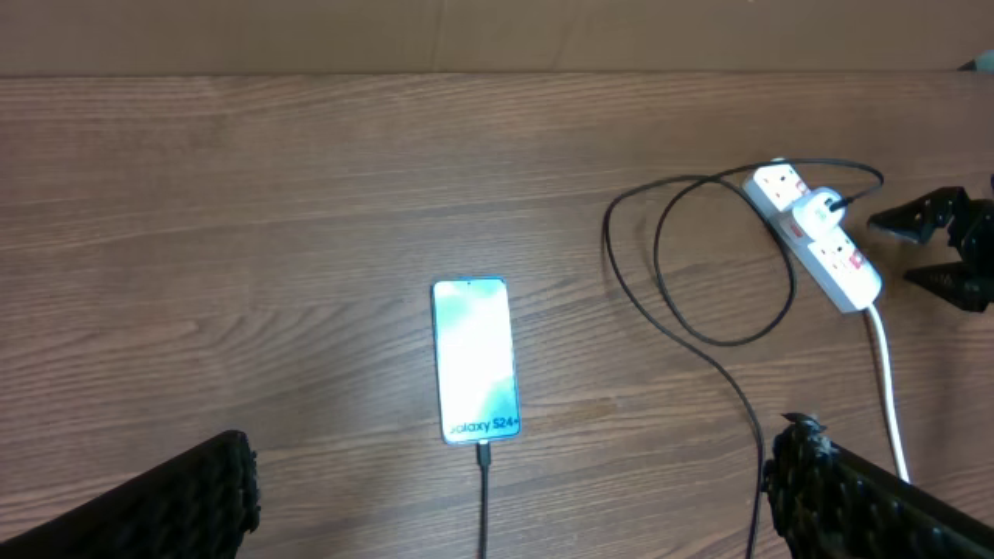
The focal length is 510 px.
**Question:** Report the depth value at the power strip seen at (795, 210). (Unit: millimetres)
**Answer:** 573 mm

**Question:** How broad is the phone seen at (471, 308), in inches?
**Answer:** 3.0 in

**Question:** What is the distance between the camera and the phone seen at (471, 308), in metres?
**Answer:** 0.507 m

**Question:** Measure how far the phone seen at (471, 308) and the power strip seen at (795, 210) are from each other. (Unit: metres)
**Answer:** 0.388 m

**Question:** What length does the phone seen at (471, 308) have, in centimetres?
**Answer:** 15.9 cm

